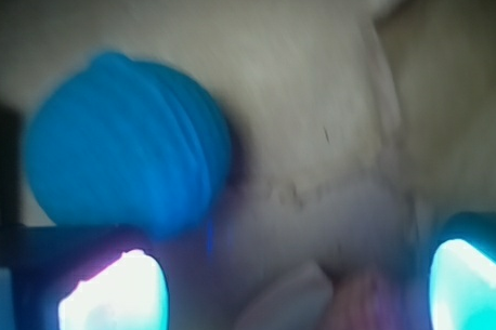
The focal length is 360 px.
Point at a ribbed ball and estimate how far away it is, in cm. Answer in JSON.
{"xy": [127, 143], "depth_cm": 6.6}
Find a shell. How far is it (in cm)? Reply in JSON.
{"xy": [361, 329], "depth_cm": 8.4}
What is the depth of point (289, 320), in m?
0.088
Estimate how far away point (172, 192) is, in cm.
6.8
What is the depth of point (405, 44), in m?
0.089
